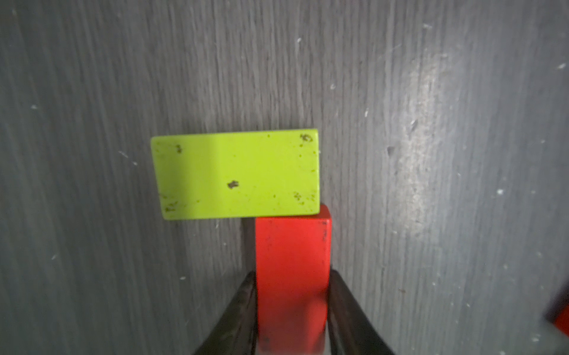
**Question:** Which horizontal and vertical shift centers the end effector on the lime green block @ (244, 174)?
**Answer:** Left by 16 millimetres and up by 56 millimetres.

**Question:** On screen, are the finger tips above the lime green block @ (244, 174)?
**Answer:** No.

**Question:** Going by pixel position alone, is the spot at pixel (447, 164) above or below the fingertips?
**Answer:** Above.

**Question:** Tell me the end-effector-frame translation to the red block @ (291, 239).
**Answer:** Right by 0 millimetres, up by 33 millimetres and back by 7 millimetres.

